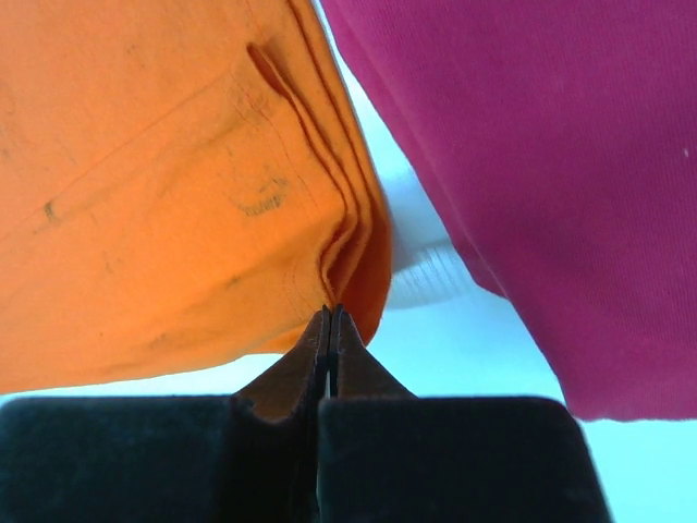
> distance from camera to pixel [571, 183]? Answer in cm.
12.3
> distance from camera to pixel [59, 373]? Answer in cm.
34.8
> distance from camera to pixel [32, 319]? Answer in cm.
32.4
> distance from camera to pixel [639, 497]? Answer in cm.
18.0
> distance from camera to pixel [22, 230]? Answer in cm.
27.2
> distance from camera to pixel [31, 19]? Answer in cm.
19.0
